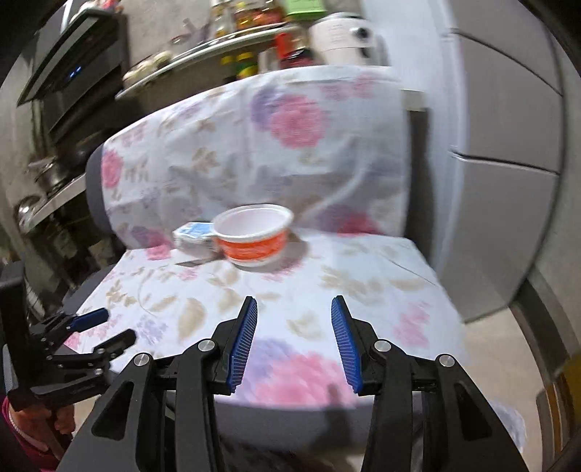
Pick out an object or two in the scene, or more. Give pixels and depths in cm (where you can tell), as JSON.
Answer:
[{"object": "small blue-and-white carton", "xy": [194, 234], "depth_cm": 42.4}, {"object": "cloth-draped backrest", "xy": [254, 138], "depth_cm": 39.1}, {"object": "grey refrigerator", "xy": [508, 182]}, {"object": "orange-and-white cup", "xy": [254, 236], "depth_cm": 34.4}]

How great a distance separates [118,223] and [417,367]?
69.2 cm

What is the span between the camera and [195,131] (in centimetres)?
38.4

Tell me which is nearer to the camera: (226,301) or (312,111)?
(226,301)

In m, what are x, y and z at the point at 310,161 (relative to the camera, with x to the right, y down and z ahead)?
(0.034, -0.161, 0.398)

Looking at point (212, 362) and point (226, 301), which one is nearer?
point (212, 362)

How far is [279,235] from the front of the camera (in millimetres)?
378

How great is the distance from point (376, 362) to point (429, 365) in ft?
0.073

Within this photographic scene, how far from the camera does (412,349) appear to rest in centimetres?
20.7

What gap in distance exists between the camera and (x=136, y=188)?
43.2 cm

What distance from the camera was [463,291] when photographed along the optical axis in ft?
1.743

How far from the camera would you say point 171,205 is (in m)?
0.445

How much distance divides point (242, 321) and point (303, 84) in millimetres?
434

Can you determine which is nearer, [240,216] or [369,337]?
[369,337]

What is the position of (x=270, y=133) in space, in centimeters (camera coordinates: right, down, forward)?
(-4.2, -21.7, 38.6)

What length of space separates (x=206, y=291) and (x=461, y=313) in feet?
2.636

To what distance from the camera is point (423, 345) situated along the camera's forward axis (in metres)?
0.207

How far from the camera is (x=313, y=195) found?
434 millimetres
